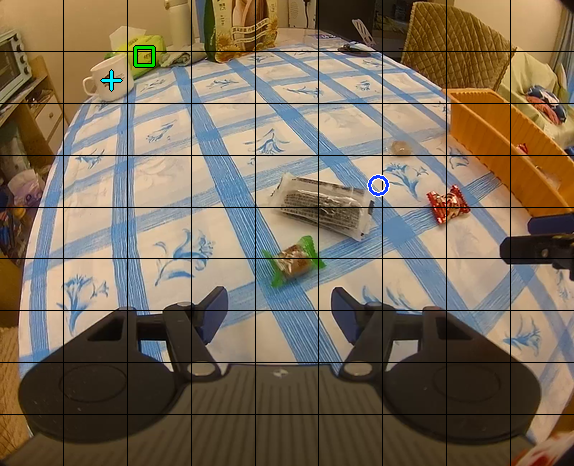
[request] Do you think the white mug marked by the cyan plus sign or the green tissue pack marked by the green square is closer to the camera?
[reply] the white mug
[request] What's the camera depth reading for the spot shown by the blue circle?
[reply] 26.5 cm
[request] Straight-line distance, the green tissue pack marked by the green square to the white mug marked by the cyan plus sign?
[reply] 14.7 cm
